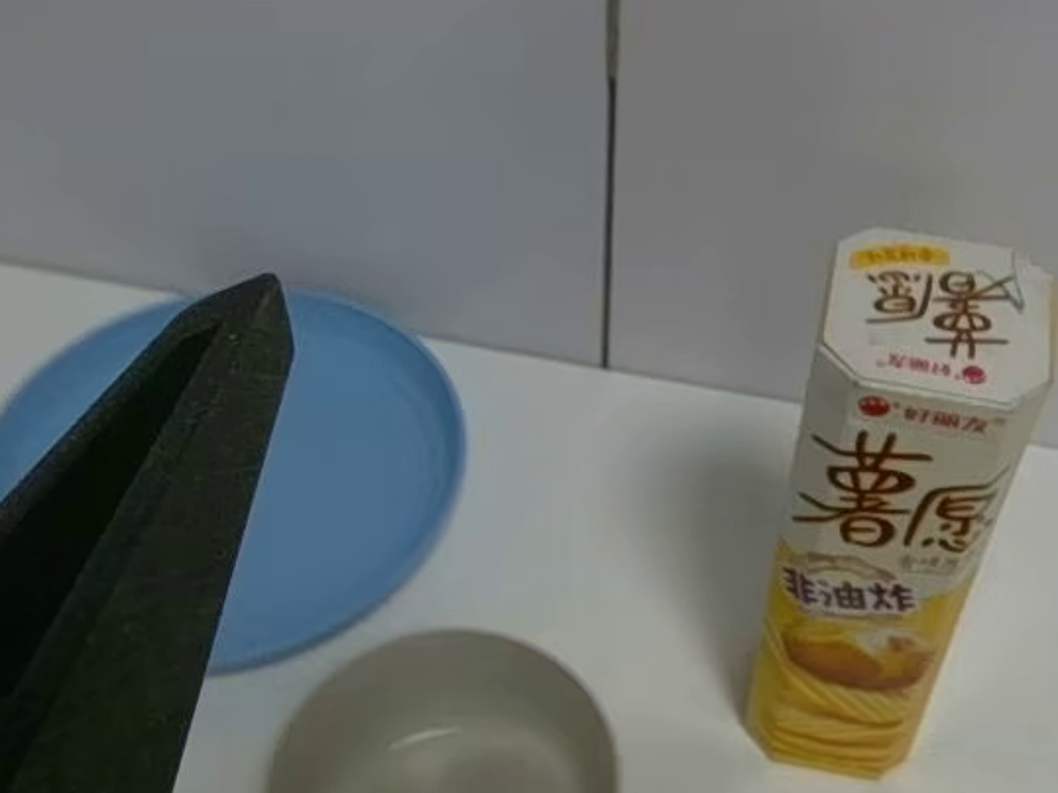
How wide is the tall yellow chips box, for grasping purposes?
A: 9.8 centimeters
B: 5.6 centimeters
Answer: B
please estimate depth for the beige bowl
A: 46.7 centimeters
B: 84.7 centimeters
C: 153.7 centimeters
D: 25.8 centimeters
Answer: A
